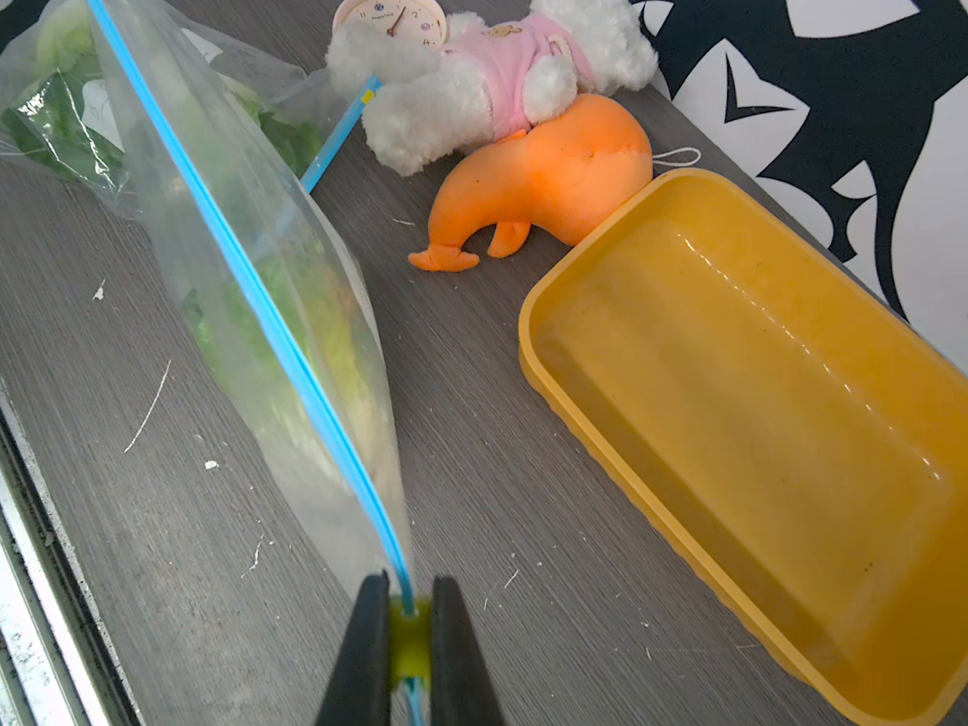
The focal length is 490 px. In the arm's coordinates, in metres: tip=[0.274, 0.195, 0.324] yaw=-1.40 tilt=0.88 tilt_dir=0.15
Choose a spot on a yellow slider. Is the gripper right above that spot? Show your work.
Yellow slider: pixel (409, 644)
Spot straight below the gripper: (425, 601)
Offset right in the image ≈ -0.003 m
Offset up in the image ≈ -0.006 m
Image right, in the arm's axes = (cos(yaw), sin(yaw)) = (cos(-1.40), sin(-1.40)) = (0.170, -0.985)
Image up, in the arm's axes = (-sin(yaw), cos(yaw)) = (0.985, 0.170)
Move = offset right × image right + offset up × image up = -0.003 × (0.170, -0.985) + (-0.006) × (0.985, 0.170) = (-0.006, 0.002) m
Goal = tip + move = (0.274, 0.195) + (-0.006, 0.002) = (0.268, 0.197) m
Length of the move = √((-0.006)² + 0.002²) = 0.006 m
Lined up (within 0.02 m)? 0.006 < 0.02, so yes
